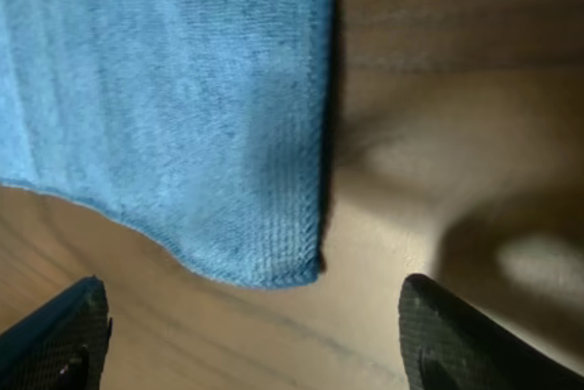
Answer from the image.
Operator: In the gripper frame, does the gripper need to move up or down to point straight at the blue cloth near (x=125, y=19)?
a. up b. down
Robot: a
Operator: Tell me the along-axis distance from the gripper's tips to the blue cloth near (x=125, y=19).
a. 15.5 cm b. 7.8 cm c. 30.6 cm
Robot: b
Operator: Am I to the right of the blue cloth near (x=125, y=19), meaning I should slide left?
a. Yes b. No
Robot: a
